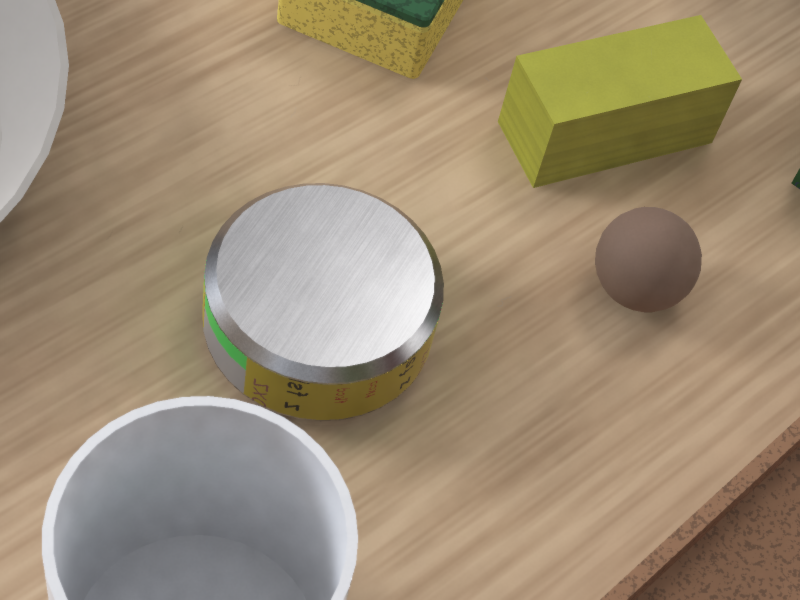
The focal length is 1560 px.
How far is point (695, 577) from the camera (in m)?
0.539
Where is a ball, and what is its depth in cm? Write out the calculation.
Pixel: (648, 259)
Edge pixels: (595, 259), (701, 259)
Size in the image = 701 - 595 = 106 px
Real size: about 3.9 cm
Depth = focal length * real size / size in the image = 1560 * 3.9 / 106 = 57.4 cm
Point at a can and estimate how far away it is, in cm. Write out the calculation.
Pixel: (321, 301)
Edge pixels: (203, 289), (439, 315)
Size in the image = sqrt((439 - 203)^2 + (315 - 289)^2) = 237 px
Real size: about 8.3 cm
Depth = focal length * real size / size in the image = 1560 * 8.3 / 237 = 54.6 cm
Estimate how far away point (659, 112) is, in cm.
61.6
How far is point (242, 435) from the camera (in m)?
0.461
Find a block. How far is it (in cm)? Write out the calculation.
Pixel: (617, 99)
Edge pixels: (501, 127), (735, 69)
Size in the image = sqrt((735 - 501)^2 + (127 - 69)^2) = 241 px
Real size: about 9.6 cm
Depth = focal length * real size / size in the image = 1560 * 9.6 / 241 = 62.1 cm
